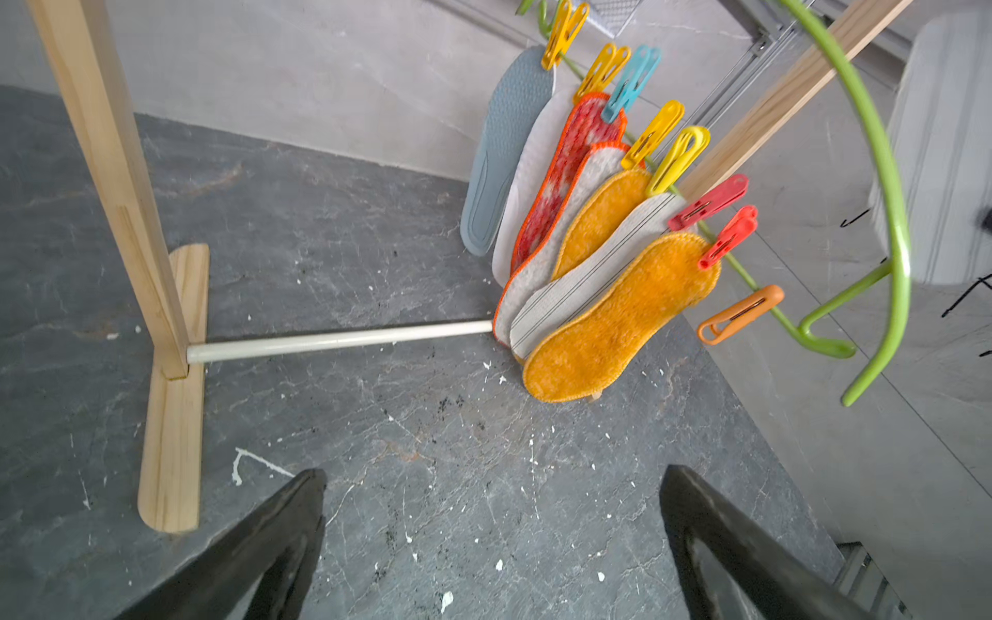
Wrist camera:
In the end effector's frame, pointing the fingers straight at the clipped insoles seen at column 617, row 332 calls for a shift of 4 in right and 3 in down.
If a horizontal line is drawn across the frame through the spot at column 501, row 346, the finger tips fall below it.
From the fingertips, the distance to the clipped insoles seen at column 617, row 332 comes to 10 in.
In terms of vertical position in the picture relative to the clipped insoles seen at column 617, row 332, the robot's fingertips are further down.
